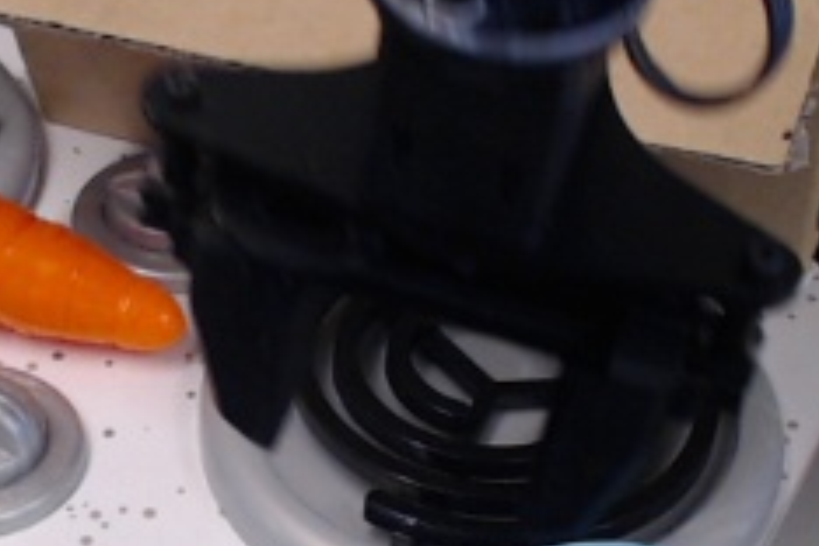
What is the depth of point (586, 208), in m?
0.316
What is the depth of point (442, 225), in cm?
31.2
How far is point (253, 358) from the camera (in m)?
0.347
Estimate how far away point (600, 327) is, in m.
0.326
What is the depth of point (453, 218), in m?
0.311
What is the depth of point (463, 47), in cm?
27.3
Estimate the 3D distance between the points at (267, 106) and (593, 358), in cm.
6.3
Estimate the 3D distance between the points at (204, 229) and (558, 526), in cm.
8.0
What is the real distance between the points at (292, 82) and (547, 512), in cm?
8.4
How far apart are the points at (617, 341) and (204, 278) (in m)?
0.065
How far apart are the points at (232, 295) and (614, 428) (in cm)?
6.3
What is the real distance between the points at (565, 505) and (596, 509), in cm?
0.5
